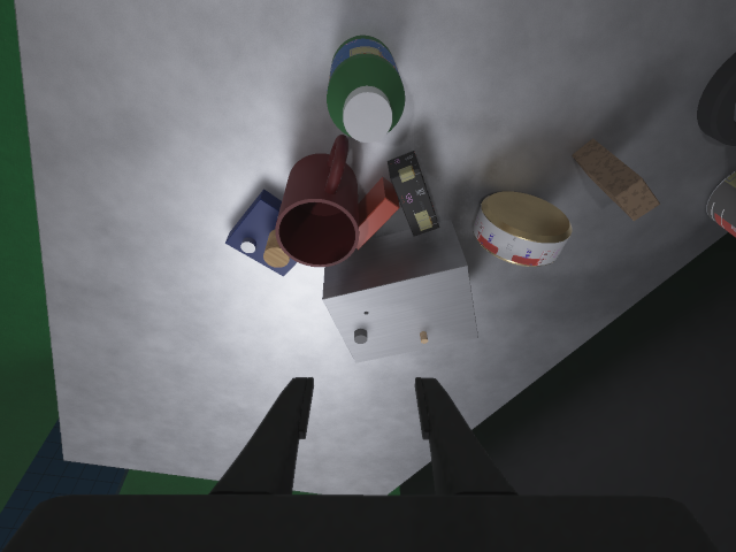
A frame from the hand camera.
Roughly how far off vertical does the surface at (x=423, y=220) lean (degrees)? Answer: 90
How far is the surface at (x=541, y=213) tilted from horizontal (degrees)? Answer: 90
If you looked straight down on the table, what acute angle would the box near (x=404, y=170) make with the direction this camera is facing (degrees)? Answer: 20
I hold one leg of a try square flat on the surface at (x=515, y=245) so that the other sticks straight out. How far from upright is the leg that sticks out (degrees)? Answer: 28
